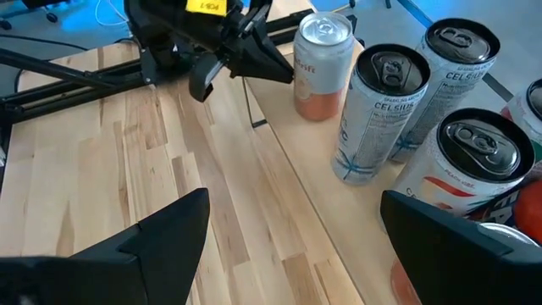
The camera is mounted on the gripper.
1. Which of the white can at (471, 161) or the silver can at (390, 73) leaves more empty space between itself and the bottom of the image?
the silver can
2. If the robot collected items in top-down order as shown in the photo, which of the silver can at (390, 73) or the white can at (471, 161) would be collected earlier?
the silver can
